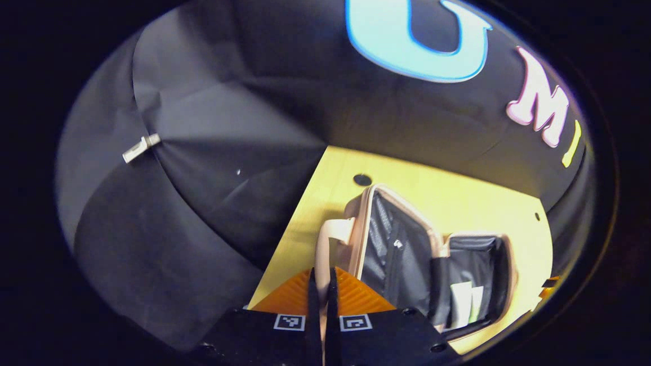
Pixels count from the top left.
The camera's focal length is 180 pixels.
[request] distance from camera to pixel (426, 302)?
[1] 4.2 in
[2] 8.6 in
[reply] 2
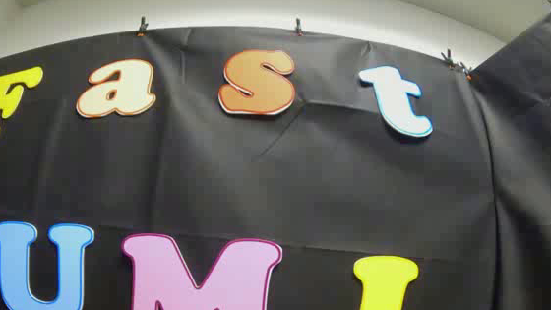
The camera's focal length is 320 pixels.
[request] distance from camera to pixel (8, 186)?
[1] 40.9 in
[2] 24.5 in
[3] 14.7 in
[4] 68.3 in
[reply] 2
